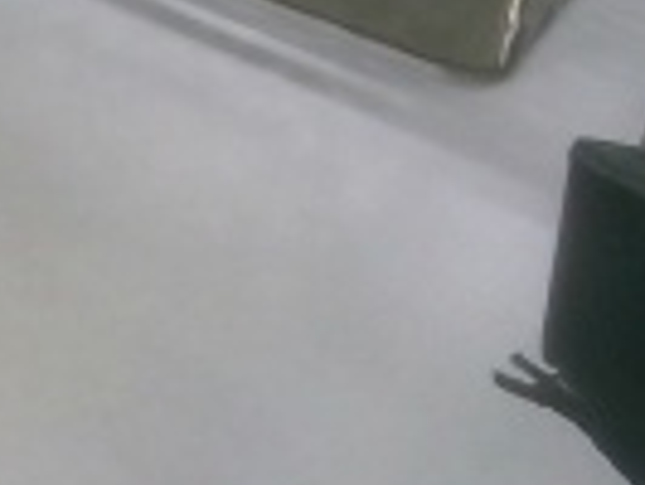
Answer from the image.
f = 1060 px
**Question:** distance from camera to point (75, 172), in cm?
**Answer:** 25.3 cm

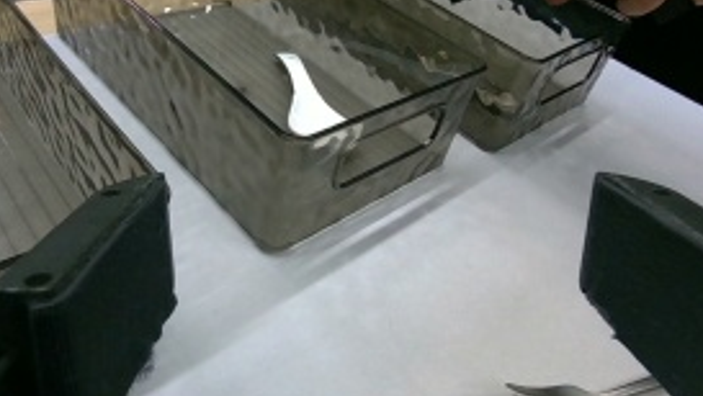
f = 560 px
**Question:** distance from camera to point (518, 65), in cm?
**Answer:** 34.9 cm

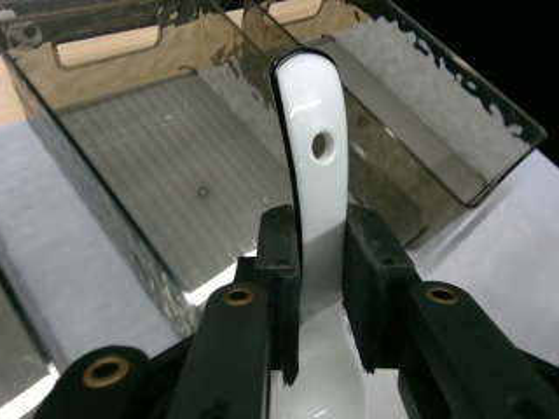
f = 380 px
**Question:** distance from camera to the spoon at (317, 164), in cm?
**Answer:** 8.9 cm

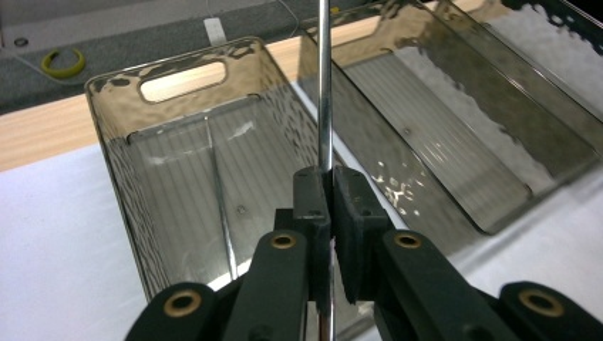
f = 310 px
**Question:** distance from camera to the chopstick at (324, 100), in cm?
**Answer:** 9.3 cm

